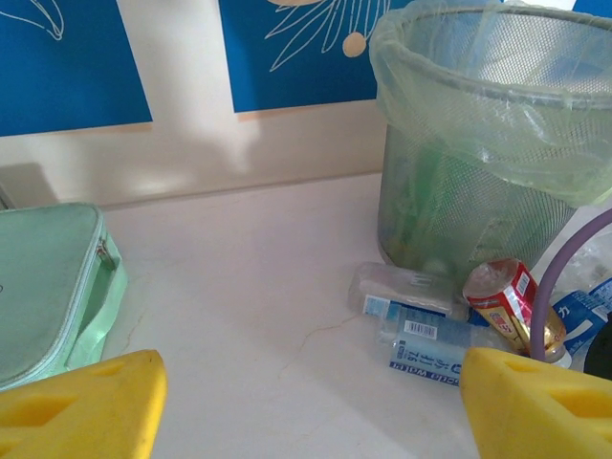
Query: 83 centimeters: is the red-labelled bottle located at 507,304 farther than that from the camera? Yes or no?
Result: No
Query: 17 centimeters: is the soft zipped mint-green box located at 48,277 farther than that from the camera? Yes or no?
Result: Yes
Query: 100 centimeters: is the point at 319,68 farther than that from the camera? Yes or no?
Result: No
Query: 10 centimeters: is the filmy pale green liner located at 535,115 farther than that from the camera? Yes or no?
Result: Yes
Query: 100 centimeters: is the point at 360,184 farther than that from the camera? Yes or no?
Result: No
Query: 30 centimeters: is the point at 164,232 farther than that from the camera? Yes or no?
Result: Yes
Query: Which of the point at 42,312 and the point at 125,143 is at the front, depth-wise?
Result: The point at 42,312
